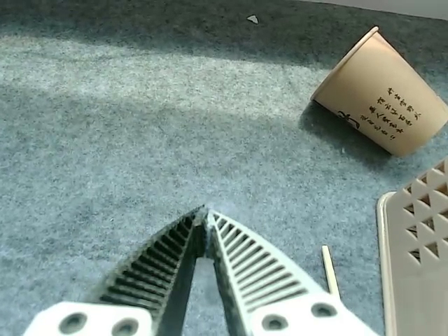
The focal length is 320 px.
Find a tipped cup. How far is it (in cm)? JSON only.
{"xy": [381, 94], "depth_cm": 23.0}
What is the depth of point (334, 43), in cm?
32.9
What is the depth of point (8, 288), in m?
0.183
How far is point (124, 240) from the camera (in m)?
0.206
